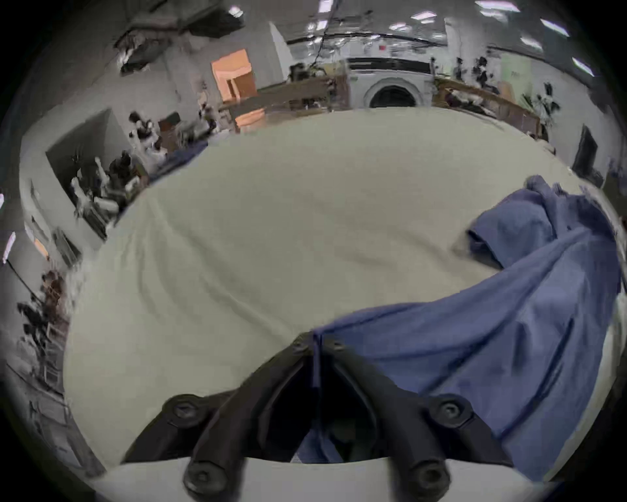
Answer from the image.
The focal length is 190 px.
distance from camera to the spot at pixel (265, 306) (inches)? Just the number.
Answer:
5.9
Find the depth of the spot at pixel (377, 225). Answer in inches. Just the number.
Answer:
7.1
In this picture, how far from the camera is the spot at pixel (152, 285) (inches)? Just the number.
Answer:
7.6
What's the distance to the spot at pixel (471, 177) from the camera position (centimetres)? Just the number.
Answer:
21.0
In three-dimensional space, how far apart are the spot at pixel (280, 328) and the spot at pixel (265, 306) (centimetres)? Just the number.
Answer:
2.5
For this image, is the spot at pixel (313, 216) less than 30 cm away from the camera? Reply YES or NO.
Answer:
YES
